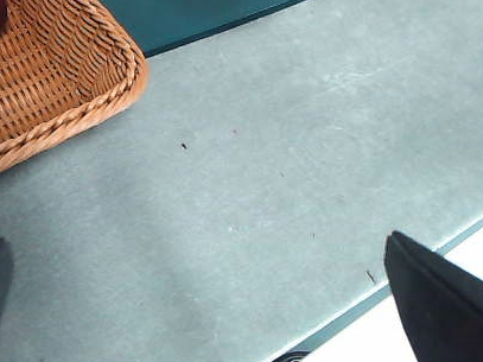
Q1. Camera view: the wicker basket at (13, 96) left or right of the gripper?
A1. left

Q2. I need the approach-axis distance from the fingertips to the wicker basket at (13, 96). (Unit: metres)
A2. 0.263

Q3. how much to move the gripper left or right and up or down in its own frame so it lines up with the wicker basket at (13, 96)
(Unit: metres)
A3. left by 0.135 and down by 0.048

